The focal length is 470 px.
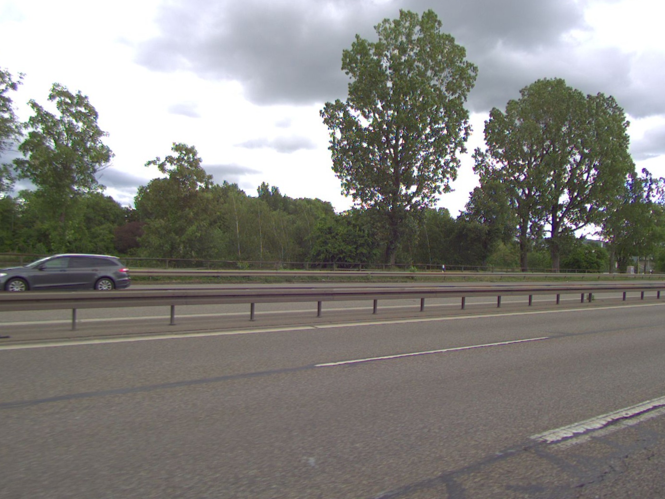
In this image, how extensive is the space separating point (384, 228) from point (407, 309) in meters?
32.2

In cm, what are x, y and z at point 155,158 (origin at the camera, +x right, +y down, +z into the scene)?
(-1332, -656, 3453)

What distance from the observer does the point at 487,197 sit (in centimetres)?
5398

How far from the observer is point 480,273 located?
44.3 meters

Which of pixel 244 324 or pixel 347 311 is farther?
pixel 347 311

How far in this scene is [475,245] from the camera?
55369 mm

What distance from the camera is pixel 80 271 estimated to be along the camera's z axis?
16.7m

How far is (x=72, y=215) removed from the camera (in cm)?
2906

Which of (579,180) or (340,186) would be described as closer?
(340,186)

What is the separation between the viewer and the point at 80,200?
29.7 m

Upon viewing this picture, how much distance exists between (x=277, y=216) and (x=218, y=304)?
31.8 m

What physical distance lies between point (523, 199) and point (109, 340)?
194 ft

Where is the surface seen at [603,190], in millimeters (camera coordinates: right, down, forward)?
(35258, -7332, 63659)

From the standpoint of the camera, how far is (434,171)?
41125 millimetres

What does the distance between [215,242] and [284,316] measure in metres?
28.2

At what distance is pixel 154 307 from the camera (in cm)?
1199

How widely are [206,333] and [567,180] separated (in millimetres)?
61311

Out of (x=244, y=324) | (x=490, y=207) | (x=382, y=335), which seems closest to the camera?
(x=382, y=335)

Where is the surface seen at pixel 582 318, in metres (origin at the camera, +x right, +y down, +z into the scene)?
(6.79, 1.81, 13.18)

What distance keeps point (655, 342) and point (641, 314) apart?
603 centimetres

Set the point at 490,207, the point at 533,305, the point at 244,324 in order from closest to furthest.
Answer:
1. the point at 244,324
2. the point at 533,305
3. the point at 490,207

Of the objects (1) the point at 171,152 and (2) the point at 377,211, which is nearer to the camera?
(1) the point at 171,152

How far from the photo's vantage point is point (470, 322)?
37.4 feet
